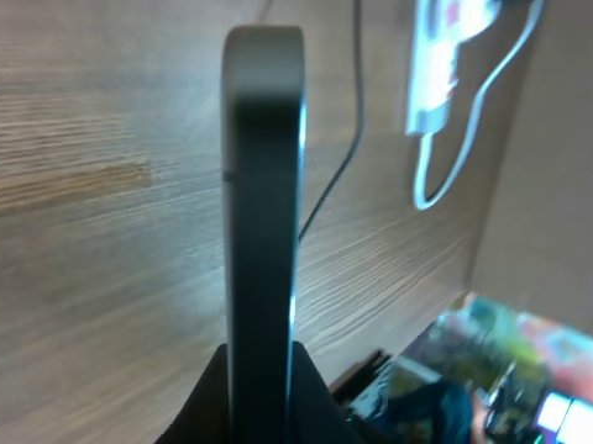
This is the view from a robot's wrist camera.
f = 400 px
the depth at the white socket near (439, 62) (cm)? Tell me briefly.
42.6 centimeters or so.
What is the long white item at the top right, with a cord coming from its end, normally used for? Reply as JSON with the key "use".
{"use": "supplying power to plugged-in devices"}
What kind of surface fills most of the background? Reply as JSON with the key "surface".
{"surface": "wood-grain floor or tabletop"}
i need the depth for the spot near (262, 185)
I need it in cm. Tell me briefly.
It's roughly 4.8 centimeters from the lens.
The point at (108, 167) — depth (cm)? Tell me briefly.
Depth: 21.2 centimeters.
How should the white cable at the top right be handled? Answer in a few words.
Gently, without yanking or kinking it
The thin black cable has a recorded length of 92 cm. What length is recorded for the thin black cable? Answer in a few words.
92 cm
Tell me how far it is between the point at (444, 26) and the white socket near (439, 62). I need it in cm. Tell me briefly.
About 4.2 centimeters apart.
